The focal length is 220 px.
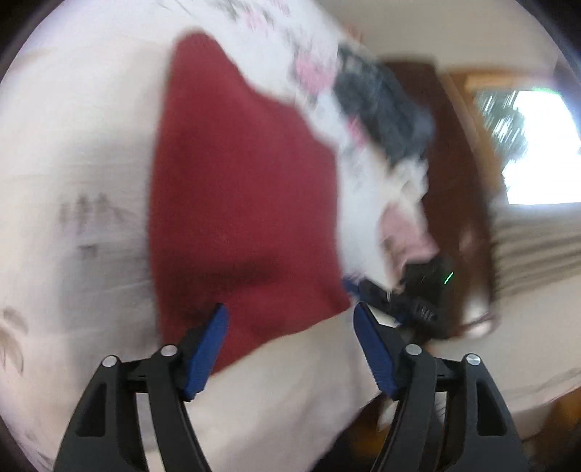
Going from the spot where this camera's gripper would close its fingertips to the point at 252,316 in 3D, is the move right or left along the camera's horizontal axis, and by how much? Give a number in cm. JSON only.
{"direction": "left", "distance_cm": 3.2}

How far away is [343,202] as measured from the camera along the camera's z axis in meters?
0.39

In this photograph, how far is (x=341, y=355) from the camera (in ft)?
1.10

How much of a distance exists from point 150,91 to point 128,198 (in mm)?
103

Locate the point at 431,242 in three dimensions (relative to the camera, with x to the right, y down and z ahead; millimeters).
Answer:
(677, -26, 914)

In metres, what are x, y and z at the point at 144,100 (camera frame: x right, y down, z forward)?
(-0.120, -0.122, 0.124)

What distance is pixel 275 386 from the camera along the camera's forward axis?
0.677ft

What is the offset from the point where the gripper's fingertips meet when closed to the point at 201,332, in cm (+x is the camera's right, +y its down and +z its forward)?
(-3.8, 0.2, -4.5)

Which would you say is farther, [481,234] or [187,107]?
[481,234]

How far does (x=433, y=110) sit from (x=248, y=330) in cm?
140.1

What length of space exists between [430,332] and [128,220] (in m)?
0.34

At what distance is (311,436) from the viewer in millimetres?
250

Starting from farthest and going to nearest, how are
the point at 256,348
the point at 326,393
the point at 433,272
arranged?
the point at 326,393
the point at 433,272
the point at 256,348

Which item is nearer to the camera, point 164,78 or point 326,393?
point 164,78

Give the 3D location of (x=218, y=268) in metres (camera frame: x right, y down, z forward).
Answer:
(-0.054, 0.015, 0.160)

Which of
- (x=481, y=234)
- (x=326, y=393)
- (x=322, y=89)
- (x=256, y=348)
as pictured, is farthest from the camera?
(x=481, y=234)

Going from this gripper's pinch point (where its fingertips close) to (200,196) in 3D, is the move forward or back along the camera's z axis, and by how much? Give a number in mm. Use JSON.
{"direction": "forward", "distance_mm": 22}

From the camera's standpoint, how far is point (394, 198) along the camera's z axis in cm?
67.0

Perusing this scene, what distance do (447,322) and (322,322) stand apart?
172mm

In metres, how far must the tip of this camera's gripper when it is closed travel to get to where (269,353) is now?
0.11

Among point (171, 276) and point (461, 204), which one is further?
point (461, 204)

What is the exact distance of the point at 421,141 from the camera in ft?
2.54

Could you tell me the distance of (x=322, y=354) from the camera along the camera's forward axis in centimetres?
28.6

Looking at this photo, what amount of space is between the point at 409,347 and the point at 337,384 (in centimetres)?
31.8

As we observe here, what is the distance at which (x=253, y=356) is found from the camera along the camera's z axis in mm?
189

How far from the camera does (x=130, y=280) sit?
0.11m

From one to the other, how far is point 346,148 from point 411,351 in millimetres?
460
